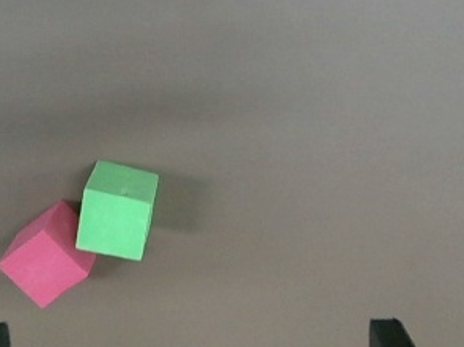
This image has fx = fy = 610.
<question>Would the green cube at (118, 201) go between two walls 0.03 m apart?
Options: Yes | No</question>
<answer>No</answer>
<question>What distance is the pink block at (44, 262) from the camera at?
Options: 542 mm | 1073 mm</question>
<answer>542 mm</answer>
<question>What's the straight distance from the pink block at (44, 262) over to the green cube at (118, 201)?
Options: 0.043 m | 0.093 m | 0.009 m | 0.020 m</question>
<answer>0.093 m</answer>
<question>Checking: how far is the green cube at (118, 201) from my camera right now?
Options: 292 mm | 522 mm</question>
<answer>522 mm</answer>
